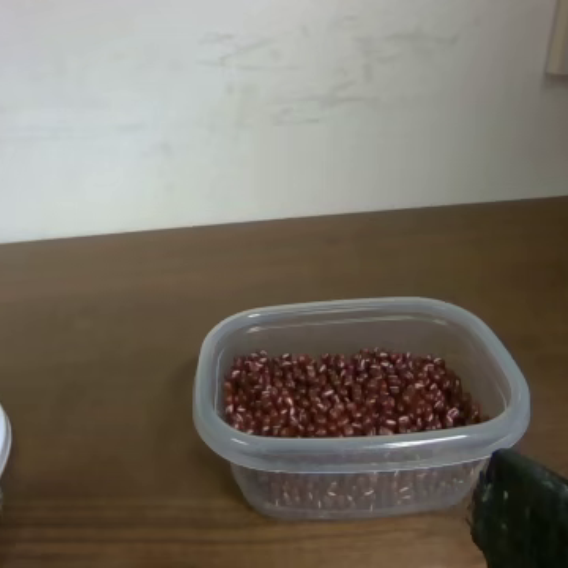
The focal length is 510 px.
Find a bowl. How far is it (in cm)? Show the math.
Position in the image: (374, 475)
Endpoints: (195, 419), (528, 397)
Apparent size = √((528 - 195)² + (419 - 397)²) = 334 px
Actual size ≈ 15.4 cm
Distance from the camera = focal length · actual size / apparent size = 510 · 15.4 / 334 = 23.5 cm
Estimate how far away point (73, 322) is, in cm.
46.5
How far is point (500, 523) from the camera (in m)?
0.087
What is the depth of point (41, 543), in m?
0.275
